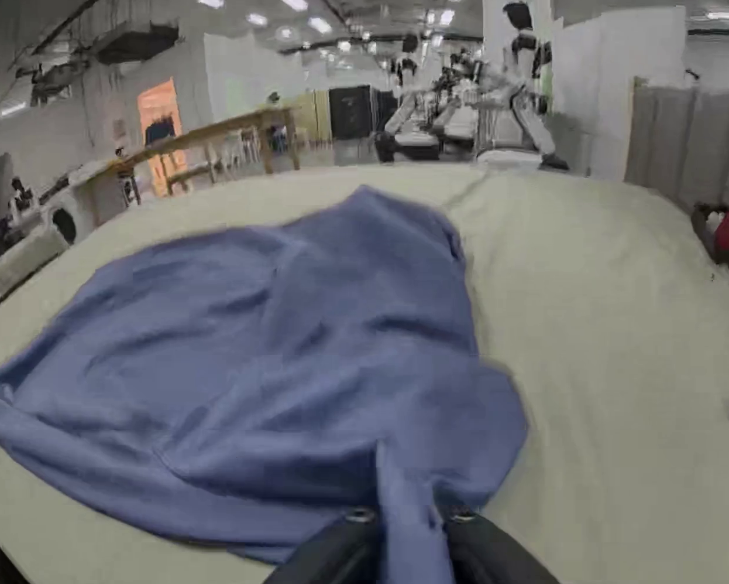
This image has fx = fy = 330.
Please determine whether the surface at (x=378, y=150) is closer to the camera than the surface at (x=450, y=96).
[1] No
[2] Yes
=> [2] Yes
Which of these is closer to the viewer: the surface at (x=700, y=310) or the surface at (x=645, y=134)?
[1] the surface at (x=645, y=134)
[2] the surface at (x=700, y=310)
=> [2] the surface at (x=700, y=310)
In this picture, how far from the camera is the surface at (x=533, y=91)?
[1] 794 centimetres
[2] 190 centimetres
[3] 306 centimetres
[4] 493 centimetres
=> [2] 190 centimetres
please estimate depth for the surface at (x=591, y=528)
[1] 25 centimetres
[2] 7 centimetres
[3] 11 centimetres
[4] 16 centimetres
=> [3] 11 centimetres
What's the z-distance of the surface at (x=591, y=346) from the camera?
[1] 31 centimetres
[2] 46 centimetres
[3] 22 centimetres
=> [3] 22 centimetres
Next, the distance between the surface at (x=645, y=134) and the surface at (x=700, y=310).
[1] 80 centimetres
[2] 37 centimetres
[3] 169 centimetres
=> [1] 80 centimetres
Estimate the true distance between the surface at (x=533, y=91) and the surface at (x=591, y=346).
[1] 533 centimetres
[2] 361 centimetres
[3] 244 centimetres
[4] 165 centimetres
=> [3] 244 centimetres
